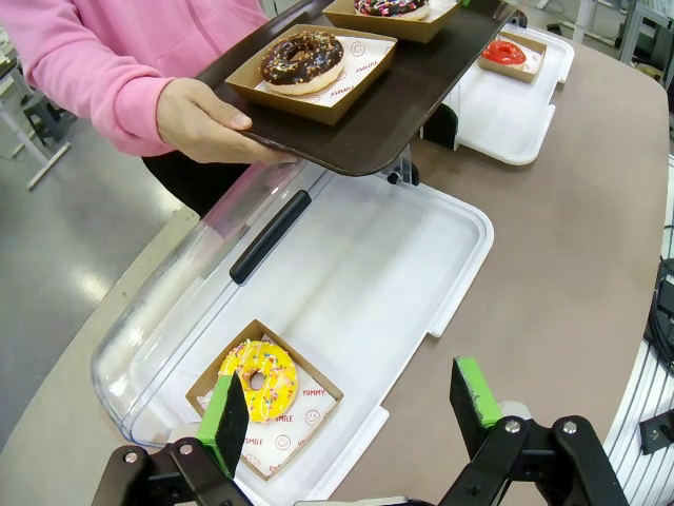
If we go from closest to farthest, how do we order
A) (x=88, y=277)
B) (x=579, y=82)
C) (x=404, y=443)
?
(x=404, y=443), (x=579, y=82), (x=88, y=277)

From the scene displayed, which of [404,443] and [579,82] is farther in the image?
[579,82]

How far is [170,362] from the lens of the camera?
0.28 m

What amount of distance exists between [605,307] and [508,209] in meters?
0.20

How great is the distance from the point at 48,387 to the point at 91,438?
0.40m

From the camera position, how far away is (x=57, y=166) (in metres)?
2.28

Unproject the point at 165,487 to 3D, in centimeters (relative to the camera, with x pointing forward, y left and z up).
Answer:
(8.3, 4.6, -6.2)

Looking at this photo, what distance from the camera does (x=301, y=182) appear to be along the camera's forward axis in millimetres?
328

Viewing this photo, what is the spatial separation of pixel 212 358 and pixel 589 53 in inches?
39.22

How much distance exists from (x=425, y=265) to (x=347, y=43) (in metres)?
0.28

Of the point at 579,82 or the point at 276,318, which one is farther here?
the point at 579,82

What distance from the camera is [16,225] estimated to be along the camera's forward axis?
6.740 ft

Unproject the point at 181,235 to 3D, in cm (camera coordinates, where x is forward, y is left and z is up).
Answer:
(173.9, 74.6, 11.2)

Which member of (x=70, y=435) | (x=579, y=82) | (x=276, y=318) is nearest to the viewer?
(x=276, y=318)

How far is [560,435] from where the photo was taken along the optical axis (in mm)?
84

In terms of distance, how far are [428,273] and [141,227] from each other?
176.5 cm

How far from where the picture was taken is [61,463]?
3.988ft

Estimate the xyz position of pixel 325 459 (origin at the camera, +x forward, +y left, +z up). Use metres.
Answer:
(0.380, 0.011, -0.220)

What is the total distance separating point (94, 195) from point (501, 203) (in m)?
2.32

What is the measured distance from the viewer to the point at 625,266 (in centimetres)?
43.1

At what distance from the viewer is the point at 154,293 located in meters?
0.32

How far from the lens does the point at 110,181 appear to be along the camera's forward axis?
6.700 ft

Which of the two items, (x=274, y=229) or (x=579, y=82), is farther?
(x=579, y=82)
